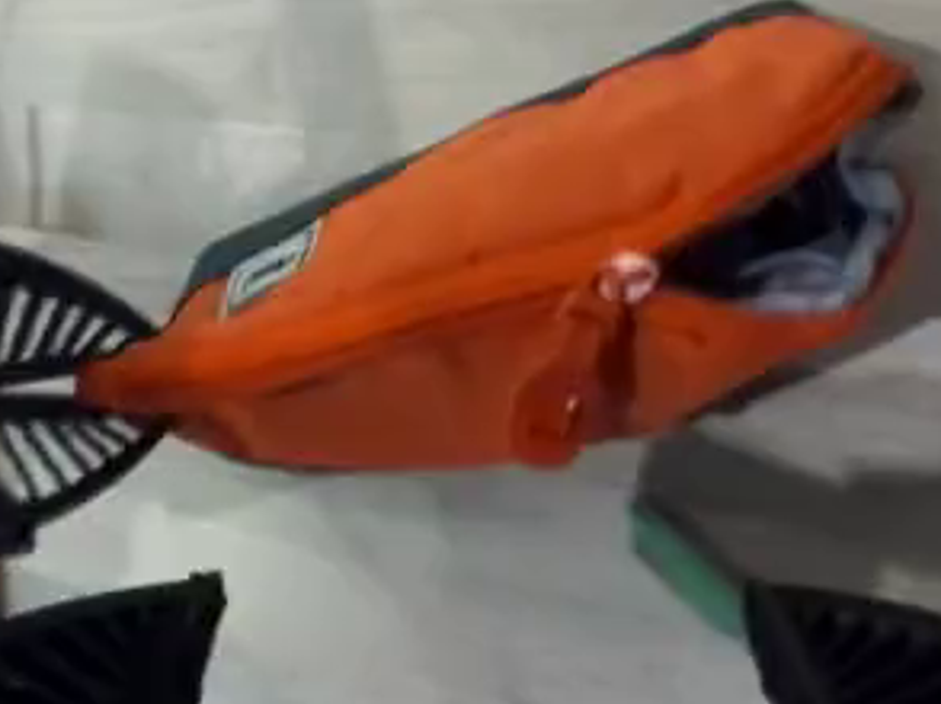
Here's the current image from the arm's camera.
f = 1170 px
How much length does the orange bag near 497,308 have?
Roughly 19.2 cm.
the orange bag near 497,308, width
Roughly 8.0 cm.
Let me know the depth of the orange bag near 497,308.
Roughly 25.2 cm.
